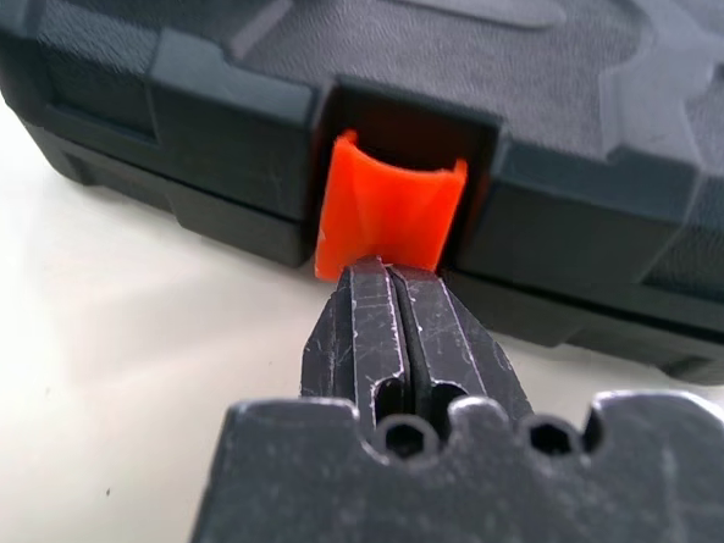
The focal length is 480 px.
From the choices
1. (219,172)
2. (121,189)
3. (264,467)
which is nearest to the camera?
(264,467)

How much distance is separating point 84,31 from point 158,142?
2.7 cm

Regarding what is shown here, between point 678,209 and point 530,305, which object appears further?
point 530,305

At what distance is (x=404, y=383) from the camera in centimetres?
6.4

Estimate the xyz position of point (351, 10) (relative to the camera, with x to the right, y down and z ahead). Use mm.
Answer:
(-3, -63, 113)

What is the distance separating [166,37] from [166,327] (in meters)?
0.074

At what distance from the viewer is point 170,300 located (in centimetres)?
13.7

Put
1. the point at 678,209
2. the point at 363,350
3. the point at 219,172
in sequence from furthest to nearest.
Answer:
the point at 219,172
the point at 678,209
the point at 363,350

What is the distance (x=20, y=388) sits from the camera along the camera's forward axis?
117 mm

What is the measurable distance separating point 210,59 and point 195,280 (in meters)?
0.066

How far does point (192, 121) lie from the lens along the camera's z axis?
103mm

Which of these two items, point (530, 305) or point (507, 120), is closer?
point (507, 120)

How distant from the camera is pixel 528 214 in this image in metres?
0.097

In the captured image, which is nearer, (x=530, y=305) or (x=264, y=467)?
(x=264, y=467)

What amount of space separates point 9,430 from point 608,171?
14.4 centimetres

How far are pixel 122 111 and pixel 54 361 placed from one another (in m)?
0.067

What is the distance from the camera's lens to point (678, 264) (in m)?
0.101

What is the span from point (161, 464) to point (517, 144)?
0.106m

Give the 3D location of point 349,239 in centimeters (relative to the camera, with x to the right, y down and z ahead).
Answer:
(-0.3, -0.7, 10.9)

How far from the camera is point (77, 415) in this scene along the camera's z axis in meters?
0.116

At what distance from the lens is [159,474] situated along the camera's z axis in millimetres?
111

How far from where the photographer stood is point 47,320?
0.128 meters

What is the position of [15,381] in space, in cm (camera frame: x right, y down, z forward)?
(-8.7, 2.8, 11.8)
